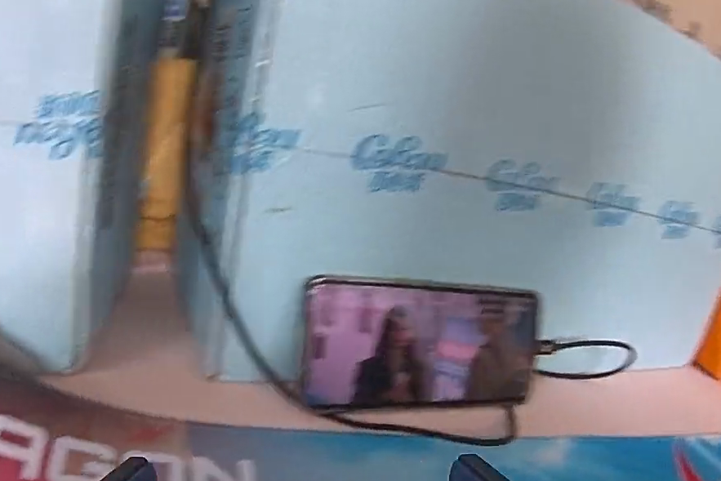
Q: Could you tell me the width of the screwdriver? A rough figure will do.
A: not in this picture
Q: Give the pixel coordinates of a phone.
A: (418, 345)
